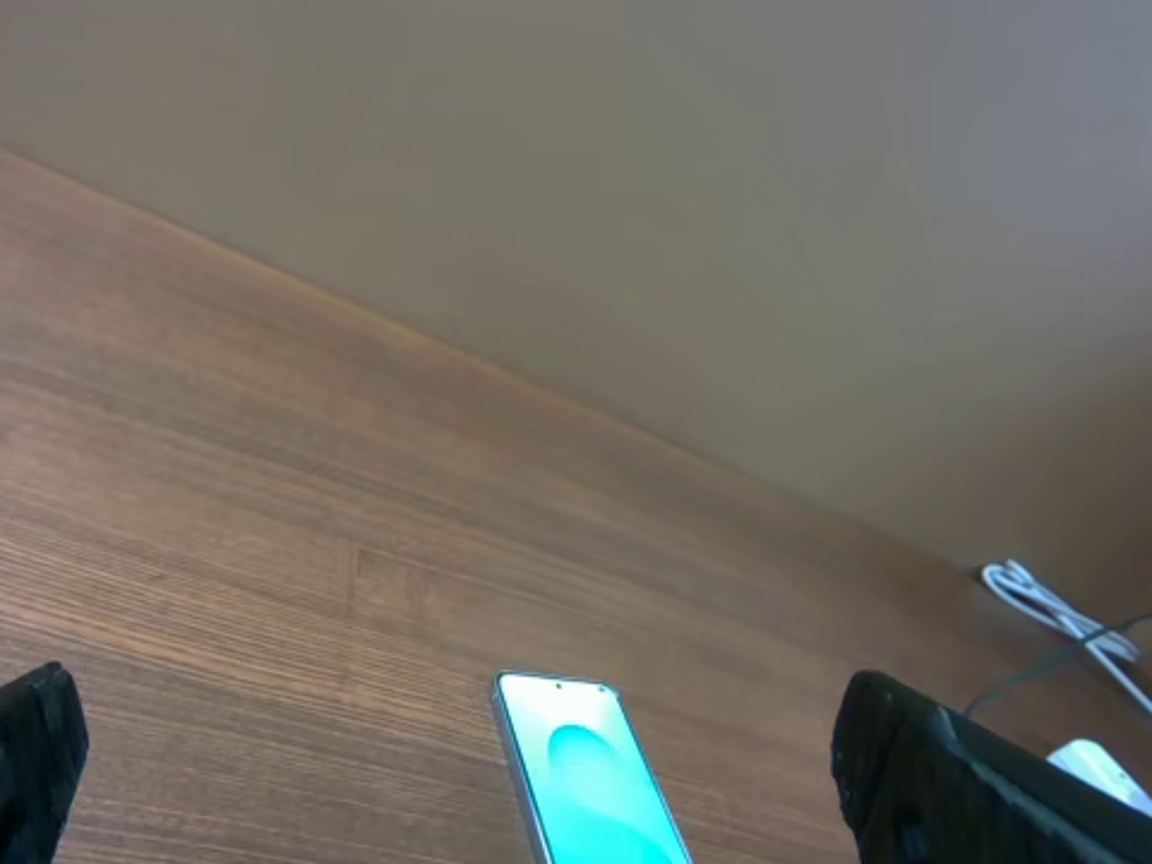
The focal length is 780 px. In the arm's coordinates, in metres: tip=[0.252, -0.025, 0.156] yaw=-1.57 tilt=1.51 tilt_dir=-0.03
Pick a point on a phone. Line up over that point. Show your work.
Phone: pixel (591, 793)
Going straight down, the gripper lands: below the picture
Error right in the picture ≈ 0.143 m
Error up in the picture ≈ 0.138 m
Picture right, in the arm's axes = (cos(yaw), sin(yaw)) = (cos(-1.57), sin(-1.57)) = (0.001, -1.000)
Picture up, in the arm's axes = (-sin(yaw), cos(yaw)) = (1.000, 0.001)
Move = error right × picture right + error up × picture up = 0.143 × (0.001, -1.000) + 0.138 × (1.000, 0.001) = (0.138, -0.143) m
Target = tip + move = (0.252, -0.025) + (0.138, -0.143) = (0.390, -0.168) m
Length of the move = √(0.138² + (-0.143)²) = 0.199 m
Lined up to begin with (within 0.02 m)? 0.199 ≥ 0.02, so no
